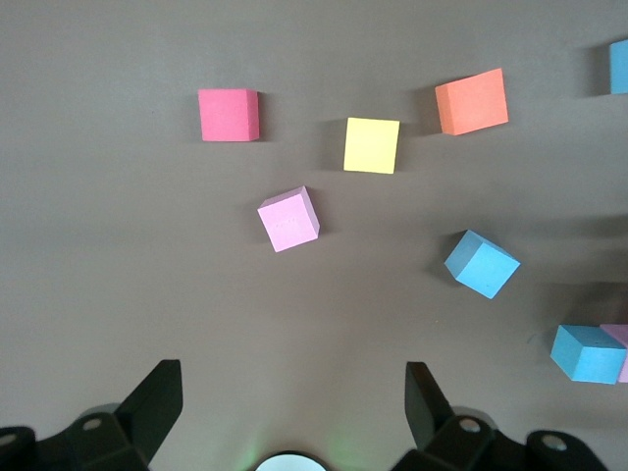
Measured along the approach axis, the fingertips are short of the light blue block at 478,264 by 333 mm.
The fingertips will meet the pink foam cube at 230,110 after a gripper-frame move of 94 mm to the left, 190 mm up and 305 mm forward.
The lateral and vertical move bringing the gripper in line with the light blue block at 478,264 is 220 mm to the right and 1 mm up.
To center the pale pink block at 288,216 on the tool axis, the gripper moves 26 mm to the left and 63 mm up.
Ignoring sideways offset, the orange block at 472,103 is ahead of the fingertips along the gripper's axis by 289 mm.
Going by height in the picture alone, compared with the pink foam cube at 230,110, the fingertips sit lower.
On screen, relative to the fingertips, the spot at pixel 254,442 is lower.
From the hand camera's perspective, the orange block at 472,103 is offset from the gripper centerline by 194 mm up.
